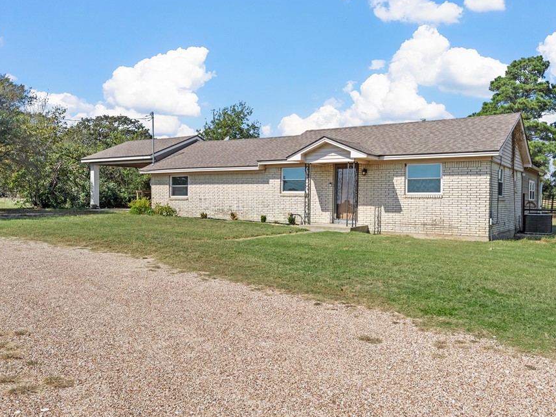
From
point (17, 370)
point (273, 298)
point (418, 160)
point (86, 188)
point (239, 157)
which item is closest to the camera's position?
point (17, 370)

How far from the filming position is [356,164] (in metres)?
16.7

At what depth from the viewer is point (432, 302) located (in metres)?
6.17

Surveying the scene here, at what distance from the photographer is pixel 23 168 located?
81.6 feet

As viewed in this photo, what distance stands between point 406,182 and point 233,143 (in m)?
11.5

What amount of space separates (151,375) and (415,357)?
7.92 ft

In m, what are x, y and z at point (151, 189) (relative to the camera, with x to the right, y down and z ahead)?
(-6.54, -0.99, 23.57)

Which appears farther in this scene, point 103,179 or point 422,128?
point 103,179

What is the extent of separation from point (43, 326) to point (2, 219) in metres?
16.0

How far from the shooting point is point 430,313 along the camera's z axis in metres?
5.63

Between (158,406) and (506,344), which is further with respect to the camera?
(506,344)

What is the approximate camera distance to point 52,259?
971 cm

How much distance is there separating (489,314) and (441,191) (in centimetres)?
1020

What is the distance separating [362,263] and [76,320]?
564cm

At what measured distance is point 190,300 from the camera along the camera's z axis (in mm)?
6375

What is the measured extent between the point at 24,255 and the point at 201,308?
20.3ft

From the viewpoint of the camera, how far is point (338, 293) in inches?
266

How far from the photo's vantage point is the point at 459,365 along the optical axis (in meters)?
4.00

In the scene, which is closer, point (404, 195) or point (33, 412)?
point (33, 412)

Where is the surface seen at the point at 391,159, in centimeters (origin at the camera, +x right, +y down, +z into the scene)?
(406, -174, 1580)

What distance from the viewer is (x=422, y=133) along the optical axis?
17.4 meters

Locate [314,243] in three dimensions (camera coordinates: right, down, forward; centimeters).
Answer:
(102, 96, 1244)

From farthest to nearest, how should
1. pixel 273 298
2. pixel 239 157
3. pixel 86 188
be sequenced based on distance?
pixel 86 188, pixel 239 157, pixel 273 298
